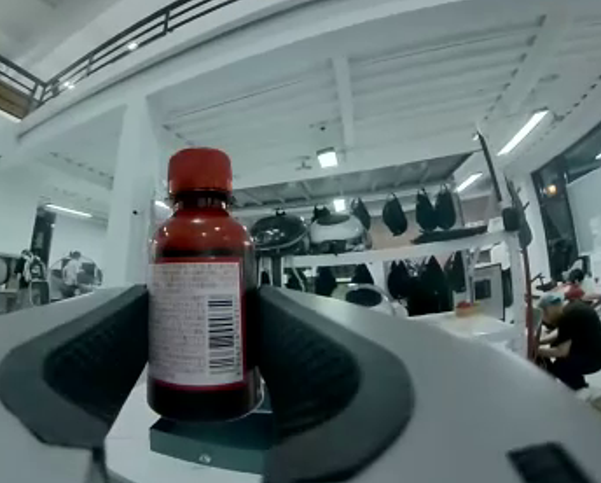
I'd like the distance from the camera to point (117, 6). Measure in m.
2.21
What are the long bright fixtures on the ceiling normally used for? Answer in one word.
Lighting
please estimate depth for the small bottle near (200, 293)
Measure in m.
0.10
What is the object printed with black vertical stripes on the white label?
It is a barcode.
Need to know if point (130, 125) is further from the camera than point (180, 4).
no
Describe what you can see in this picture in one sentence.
A brown bottle with a red cap sits between two dark gripper fingers in a large white room, with dark items hanging on a rack and people in the background.
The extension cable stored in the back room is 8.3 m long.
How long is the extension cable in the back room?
The extension cable is 8.3 m long.
